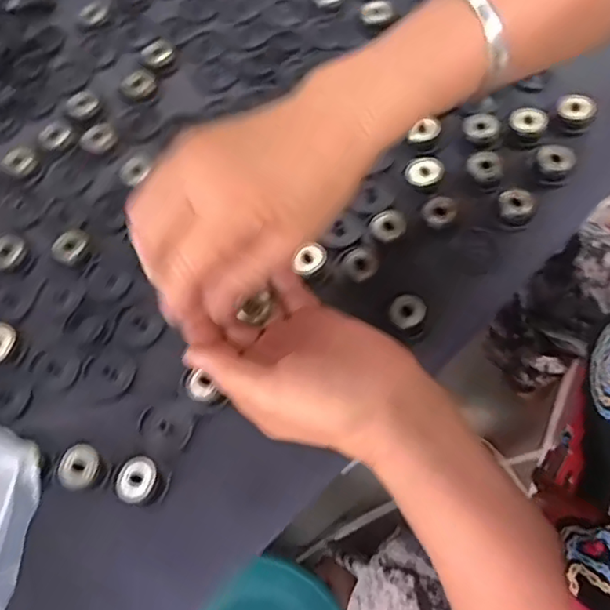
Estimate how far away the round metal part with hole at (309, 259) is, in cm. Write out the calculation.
Endpoints: (296, 273), (322, 246)
Real size: about 2.5 cm
Size in the image = sqrt((322 - 296)^2 + (273 - 246)^2) = 37 px
Focal length: about 580 px
Depth = focal length * real size / size in the image = 580 * 2.5 / 37 = 39.2 cm
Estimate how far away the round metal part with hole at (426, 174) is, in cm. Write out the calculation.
Endpoints: (403, 173), (444, 173)
Real size: about 2.9 cm
Size in the image = 444 - 403 = 41 px
Depth = focal length * real size / size in the image = 580 * 2.9 / 41 = 41.0 cm
